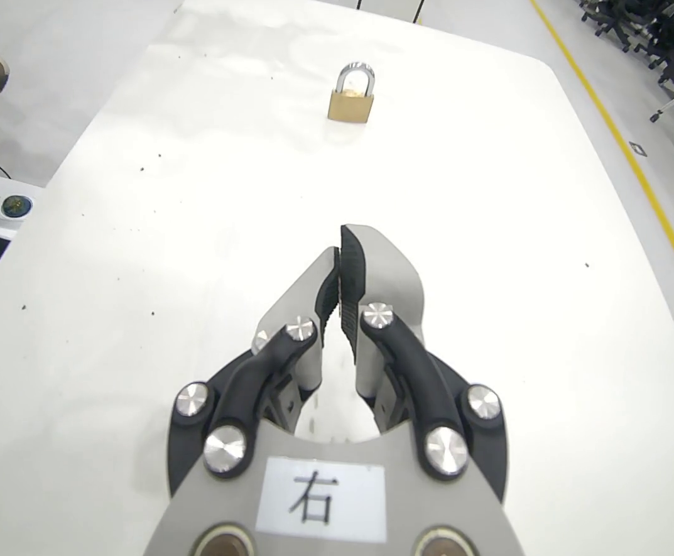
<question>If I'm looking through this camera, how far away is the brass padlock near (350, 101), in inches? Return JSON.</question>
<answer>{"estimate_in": 11.6}</answer>
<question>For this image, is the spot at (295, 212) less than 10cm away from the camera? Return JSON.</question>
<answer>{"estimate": false}</answer>
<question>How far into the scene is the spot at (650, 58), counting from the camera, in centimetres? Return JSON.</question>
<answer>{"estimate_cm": 273.7}</answer>
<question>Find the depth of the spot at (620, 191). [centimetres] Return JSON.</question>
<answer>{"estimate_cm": 157.5}</answer>
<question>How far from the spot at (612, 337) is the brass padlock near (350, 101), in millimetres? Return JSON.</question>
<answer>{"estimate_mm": 325}</answer>
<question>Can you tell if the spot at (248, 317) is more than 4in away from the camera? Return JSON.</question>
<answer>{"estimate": true}</answer>
